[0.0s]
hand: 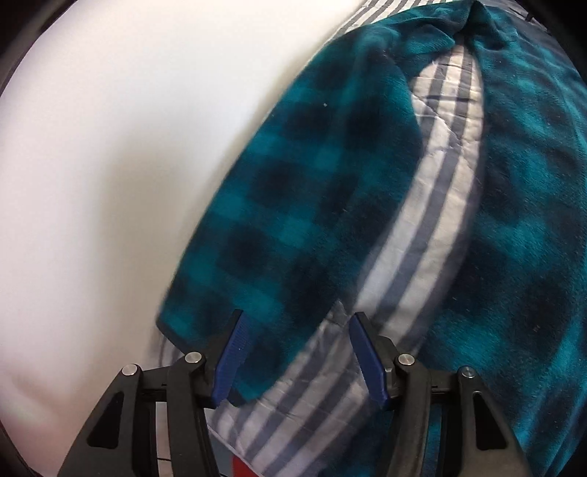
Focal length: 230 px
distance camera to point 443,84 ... 4.9 inches.
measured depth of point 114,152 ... 7.5 inches.
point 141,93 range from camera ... 7.0 inches.
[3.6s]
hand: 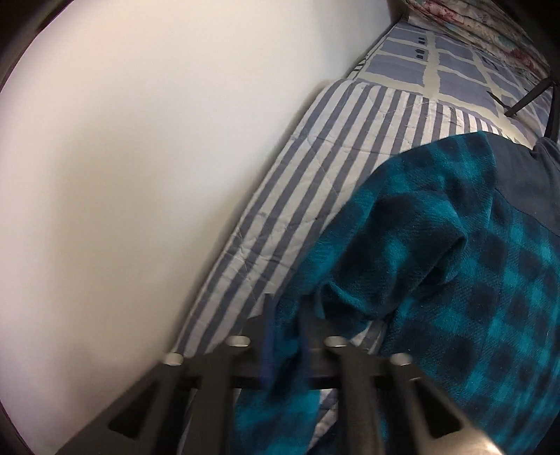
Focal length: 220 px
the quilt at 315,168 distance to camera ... 8.8 inches.
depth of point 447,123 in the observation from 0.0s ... 4.7 inches.
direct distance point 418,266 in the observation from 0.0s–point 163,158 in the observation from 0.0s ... 11.5 inches.
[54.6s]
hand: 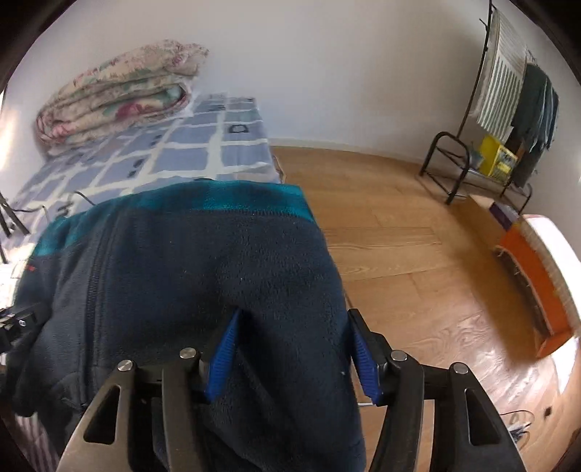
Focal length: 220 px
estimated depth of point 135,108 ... 19.4 inches.
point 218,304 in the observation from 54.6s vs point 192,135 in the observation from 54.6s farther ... Point 192,135 in the observation from 54.6s.
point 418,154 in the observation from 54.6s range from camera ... 50.4 inches.
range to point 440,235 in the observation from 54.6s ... 29.7 inches.
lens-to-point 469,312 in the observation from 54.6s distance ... 20.4 inches.
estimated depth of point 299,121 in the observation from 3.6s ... 10.6 inches.
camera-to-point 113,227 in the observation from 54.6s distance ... 5.0 inches.
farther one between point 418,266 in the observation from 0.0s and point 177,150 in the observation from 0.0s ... Point 177,150 in the observation from 0.0s.
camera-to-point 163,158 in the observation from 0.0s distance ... 9.2 inches.
